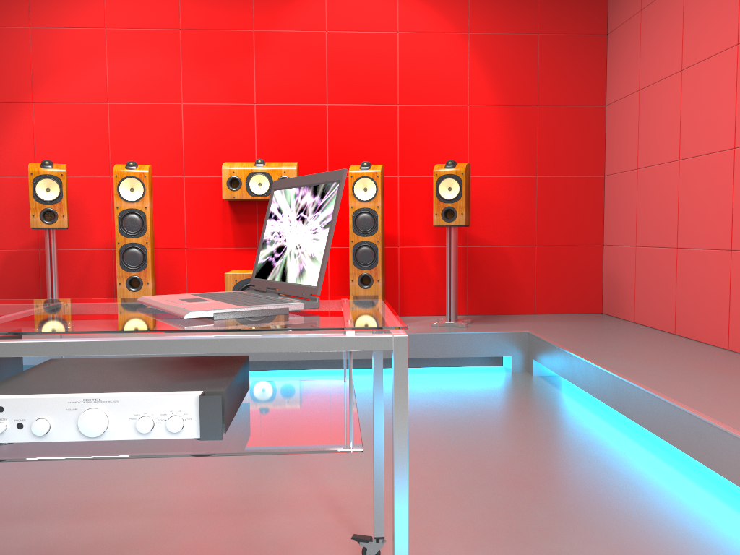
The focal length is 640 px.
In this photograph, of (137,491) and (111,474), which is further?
(111,474)

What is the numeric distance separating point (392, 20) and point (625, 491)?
3.51m

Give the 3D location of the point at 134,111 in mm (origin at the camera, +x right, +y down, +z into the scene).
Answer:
(-1618, -1141, 4408)

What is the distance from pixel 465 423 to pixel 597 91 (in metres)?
2.90

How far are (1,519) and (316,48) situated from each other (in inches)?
138

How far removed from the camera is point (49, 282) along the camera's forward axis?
3951 mm

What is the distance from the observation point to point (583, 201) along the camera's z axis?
4.64 m

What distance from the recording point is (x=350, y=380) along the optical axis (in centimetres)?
109

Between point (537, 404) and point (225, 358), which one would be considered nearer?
point (225, 358)

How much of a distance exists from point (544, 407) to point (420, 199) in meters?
1.94

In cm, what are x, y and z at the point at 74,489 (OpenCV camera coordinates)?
(-99, 71, 213)

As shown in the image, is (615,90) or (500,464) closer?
(500,464)

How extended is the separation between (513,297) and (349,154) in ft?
5.14

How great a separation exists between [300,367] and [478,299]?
1431 millimetres

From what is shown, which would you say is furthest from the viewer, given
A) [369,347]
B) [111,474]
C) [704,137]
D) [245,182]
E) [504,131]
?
[504,131]

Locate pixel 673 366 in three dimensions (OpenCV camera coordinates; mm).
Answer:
(1349, 393, 2846)

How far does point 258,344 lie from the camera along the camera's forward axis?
1.05 metres

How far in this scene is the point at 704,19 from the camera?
339cm

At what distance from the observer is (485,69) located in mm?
4533

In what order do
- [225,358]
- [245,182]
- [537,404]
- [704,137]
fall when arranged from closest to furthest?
[225,358]
[537,404]
[704,137]
[245,182]

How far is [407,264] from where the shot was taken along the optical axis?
4.59 m

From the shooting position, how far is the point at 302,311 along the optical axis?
4.18 ft

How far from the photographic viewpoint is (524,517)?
74.9 inches
